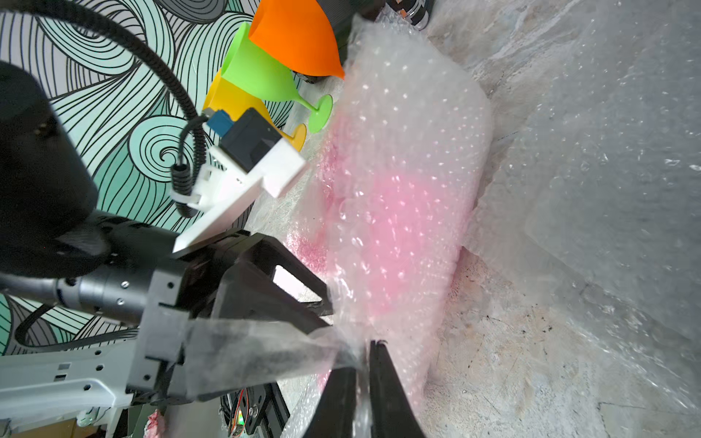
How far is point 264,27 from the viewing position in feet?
0.892

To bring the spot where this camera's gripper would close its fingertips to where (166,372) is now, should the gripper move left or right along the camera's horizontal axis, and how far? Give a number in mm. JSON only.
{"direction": "left", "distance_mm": 96}

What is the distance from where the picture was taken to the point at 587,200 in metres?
0.163

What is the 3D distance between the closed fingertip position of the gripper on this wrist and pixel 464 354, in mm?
137

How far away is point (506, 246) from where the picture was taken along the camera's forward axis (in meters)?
0.190

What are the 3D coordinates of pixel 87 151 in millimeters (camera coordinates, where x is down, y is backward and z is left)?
(-119, -476, 519)

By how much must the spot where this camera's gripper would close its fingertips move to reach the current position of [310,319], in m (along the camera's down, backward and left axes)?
(0.006, -0.051, 0.027)

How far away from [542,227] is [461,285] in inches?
2.81

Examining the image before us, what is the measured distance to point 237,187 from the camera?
14.1 centimetres

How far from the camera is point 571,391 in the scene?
0.147 m

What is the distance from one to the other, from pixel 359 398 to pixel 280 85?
41.4cm

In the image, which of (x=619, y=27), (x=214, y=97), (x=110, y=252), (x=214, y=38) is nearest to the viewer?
(x=110, y=252)

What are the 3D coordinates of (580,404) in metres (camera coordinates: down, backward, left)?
(0.102, -0.143, -0.132)

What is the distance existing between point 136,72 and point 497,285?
2.263 ft

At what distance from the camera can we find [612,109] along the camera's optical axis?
166mm

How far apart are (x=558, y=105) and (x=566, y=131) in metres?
0.023

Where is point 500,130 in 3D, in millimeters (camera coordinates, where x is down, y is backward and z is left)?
(-71, -216, -128)

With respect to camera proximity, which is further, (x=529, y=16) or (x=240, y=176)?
(x=529, y=16)

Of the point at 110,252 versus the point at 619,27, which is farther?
the point at 619,27

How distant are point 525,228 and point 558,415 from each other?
11.0cm

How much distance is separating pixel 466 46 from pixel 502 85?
7.3 cm

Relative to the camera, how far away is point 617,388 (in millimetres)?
135

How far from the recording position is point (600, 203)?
15.8 centimetres

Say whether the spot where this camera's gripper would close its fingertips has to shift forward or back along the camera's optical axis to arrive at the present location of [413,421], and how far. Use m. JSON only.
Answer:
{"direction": "back", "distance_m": 0.036}

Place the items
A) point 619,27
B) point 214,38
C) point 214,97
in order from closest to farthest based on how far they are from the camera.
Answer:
point 619,27 < point 214,97 < point 214,38

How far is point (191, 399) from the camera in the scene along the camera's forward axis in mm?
124
